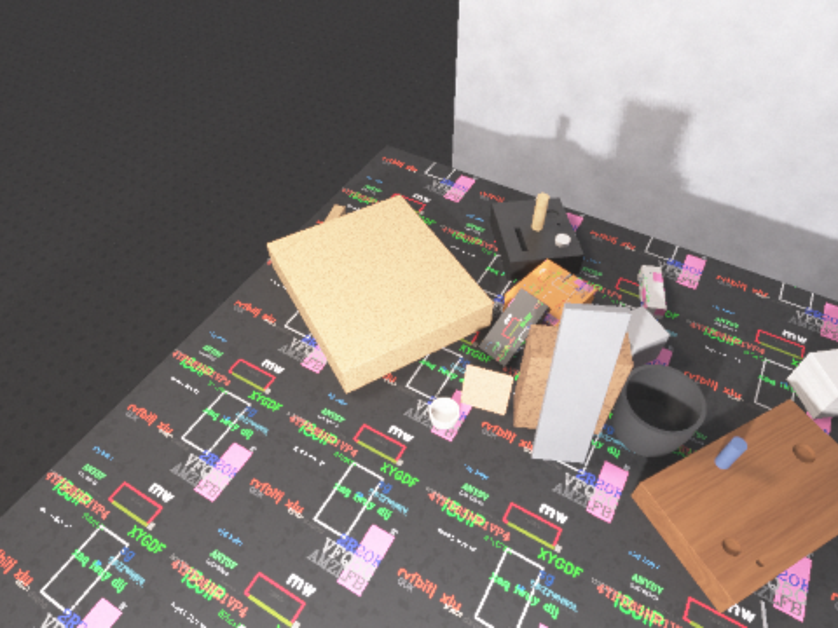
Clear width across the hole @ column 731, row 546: 17 millimetres
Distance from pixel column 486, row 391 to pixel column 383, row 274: 197 millimetres
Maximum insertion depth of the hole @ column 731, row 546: 5 millimetres
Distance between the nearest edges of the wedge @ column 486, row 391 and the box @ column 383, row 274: 63 millimetres
